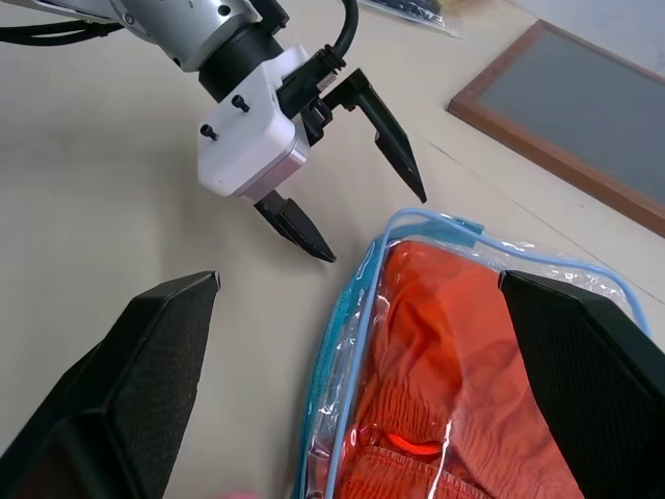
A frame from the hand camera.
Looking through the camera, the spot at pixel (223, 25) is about 200mm away.
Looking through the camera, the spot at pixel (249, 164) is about 176mm away.
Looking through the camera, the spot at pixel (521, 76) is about 495mm away.
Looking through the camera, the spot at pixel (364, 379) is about 221mm away.
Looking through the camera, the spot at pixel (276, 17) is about 212mm away.
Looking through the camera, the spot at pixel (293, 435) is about 231mm away.
